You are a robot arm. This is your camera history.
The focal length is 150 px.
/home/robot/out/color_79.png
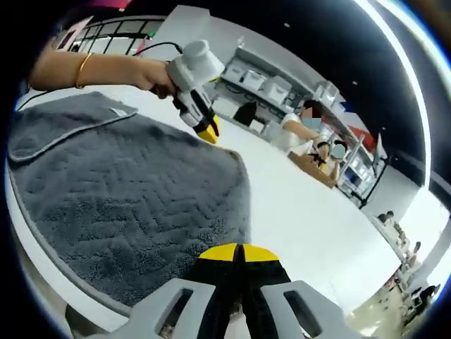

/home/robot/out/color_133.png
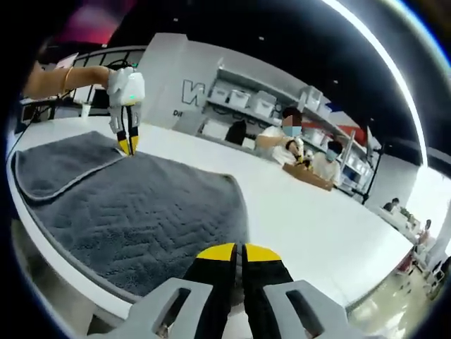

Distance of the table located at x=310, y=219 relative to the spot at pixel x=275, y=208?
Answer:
around 102 millimetres
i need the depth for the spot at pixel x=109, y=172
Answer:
around 197 millimetres
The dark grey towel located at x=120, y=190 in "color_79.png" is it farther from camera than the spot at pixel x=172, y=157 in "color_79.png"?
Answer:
nope
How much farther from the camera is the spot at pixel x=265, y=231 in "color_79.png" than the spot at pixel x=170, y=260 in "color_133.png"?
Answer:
56 millimetres
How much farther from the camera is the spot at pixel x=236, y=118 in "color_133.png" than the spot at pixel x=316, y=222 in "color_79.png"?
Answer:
2366 millimetres
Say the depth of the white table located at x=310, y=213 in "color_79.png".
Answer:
around 291 millimetres
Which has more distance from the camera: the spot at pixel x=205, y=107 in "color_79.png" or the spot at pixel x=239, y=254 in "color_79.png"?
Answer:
the spot at pixel x=205, y=107 in "color_79.png"
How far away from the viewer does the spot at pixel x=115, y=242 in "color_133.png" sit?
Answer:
around 95 millimetres
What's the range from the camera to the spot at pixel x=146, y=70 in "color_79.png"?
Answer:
around 154 millimetres
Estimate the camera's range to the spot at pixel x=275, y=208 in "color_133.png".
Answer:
around 318 millimetres
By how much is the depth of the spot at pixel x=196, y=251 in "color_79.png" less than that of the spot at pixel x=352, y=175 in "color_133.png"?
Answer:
3233 millimetres
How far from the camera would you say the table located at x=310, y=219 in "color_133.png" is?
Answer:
around 321 millimetres
